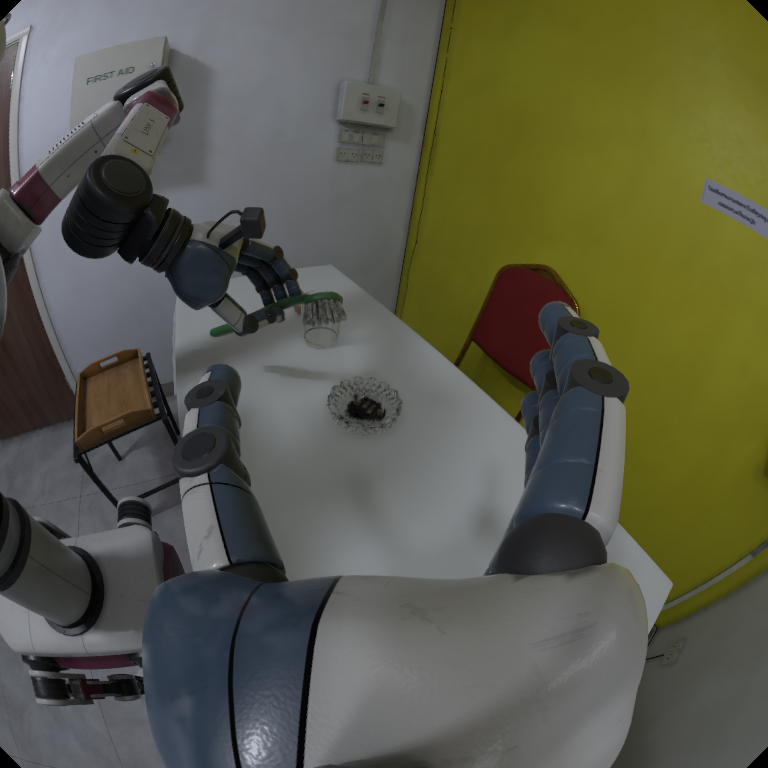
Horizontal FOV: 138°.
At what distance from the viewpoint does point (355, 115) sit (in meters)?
1.04

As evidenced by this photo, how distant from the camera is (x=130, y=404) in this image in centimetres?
81.1

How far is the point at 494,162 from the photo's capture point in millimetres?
1014

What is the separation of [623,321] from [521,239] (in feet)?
1.61

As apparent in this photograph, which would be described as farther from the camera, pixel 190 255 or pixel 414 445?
pixel 414 445

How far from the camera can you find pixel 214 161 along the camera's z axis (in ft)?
3.12

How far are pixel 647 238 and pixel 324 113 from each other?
1337mm

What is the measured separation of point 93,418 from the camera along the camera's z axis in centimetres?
73.0

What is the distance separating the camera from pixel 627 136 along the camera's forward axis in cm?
54.0

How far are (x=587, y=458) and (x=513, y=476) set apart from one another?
0.42m

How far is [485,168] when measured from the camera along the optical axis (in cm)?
106.3

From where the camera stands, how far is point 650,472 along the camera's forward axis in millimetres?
759

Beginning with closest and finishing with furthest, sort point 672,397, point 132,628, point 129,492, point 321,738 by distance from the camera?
point 321,738 → point 132,628 → point 672,397 → point 129,492

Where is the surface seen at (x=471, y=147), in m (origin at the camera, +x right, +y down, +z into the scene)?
(0.379, -1.025, 1.078)

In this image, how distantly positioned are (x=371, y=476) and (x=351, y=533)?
8.5 cm

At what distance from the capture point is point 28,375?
903mm

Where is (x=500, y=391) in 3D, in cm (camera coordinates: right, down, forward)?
(51.3, 3.3, 133.9)

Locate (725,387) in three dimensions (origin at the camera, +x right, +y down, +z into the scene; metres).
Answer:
(0.934, 0.010, 0.507)

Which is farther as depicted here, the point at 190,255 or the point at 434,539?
the point at 434,539

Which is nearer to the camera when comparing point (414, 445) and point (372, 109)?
point (414, 445)

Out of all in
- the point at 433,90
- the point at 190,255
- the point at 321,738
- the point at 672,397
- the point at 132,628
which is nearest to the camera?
the point at 321,738

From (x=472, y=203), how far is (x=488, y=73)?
0.64 metres

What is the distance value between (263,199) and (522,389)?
1382 mm
